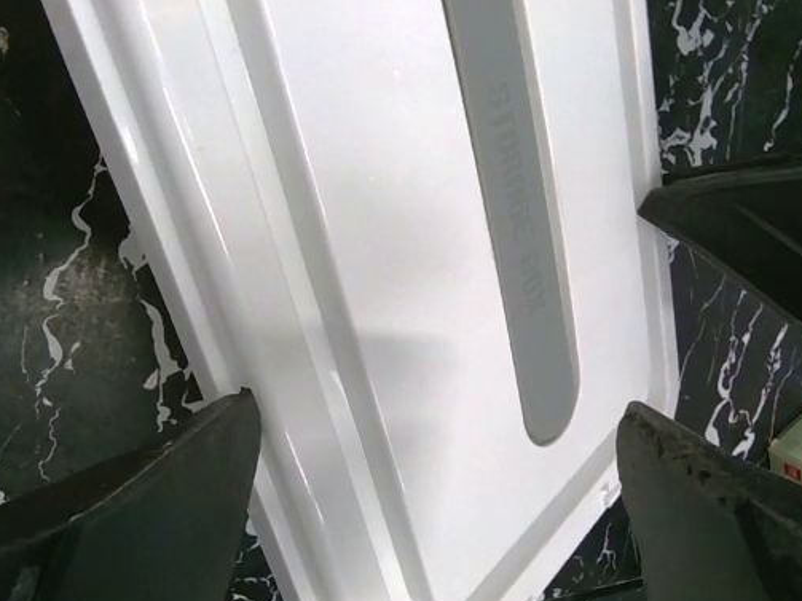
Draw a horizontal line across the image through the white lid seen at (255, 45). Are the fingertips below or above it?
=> below
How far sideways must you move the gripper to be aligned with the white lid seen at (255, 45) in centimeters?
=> 3.9 centimetres to the left
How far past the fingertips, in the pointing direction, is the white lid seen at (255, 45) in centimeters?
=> around 6.1 centimetres
